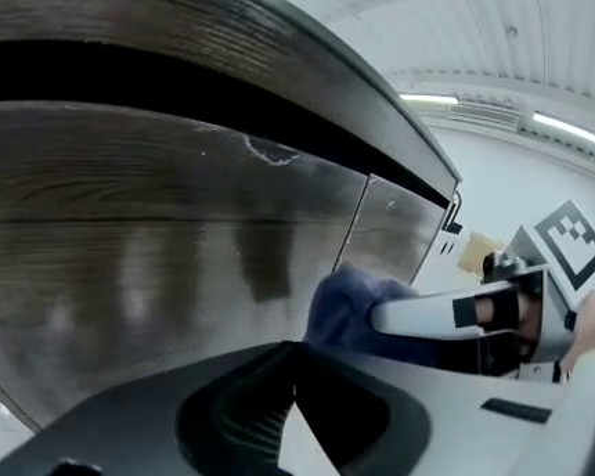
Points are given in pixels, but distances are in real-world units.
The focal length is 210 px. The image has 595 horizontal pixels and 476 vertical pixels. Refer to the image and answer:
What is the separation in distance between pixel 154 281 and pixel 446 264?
191.9 centimetres

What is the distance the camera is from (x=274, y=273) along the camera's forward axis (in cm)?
19.6

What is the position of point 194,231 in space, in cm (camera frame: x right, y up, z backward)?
(-6.9, 0.4, -13.1)

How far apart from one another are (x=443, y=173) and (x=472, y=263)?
3.75 m

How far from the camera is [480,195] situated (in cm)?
335.4

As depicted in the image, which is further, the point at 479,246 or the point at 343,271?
the point at 479,246

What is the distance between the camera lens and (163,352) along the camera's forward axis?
0.15m

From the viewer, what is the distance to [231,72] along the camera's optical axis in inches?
3.89

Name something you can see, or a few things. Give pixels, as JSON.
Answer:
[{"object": "white ceiling", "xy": [509, 56]}]

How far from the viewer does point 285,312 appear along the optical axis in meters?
0.24

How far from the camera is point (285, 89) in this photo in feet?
0.40

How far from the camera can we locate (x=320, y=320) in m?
0.17

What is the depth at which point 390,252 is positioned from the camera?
348mm

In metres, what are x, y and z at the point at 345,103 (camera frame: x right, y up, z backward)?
(0.040, 0.111, -0.155)

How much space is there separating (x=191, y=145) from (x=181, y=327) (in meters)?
0.14

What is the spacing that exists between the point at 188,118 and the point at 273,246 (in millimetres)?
117

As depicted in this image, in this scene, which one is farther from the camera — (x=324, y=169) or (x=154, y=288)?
(x=324, y=169)

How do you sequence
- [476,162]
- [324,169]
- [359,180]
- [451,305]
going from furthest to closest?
[476,162] → [359,180] → [324,169] → [451,305]
